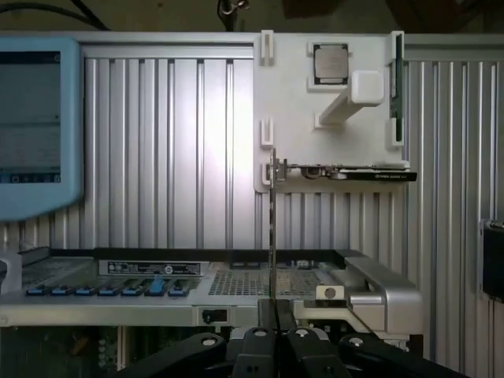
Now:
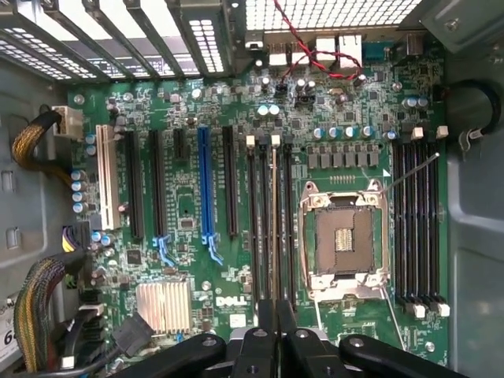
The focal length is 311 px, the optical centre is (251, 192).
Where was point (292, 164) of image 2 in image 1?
hidden
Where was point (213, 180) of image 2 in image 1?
hidden
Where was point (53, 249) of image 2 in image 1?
out of view
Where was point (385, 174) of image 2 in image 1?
hidden
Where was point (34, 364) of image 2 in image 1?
out of view
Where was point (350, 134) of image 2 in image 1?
hidden
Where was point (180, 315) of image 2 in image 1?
out of view
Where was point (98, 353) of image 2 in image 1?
out of view
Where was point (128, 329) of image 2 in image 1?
out of view
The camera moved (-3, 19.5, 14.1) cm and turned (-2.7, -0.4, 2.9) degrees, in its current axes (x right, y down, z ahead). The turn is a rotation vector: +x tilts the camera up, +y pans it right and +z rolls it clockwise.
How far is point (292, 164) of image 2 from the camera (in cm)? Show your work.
Same point in image 1: hidden, so can't triangulate
Depth ≈ 26.8 cm
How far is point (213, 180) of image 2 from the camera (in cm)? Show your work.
Same point in image 1: hidden, so can't triangulate
Depth ≈ 26.8 cm
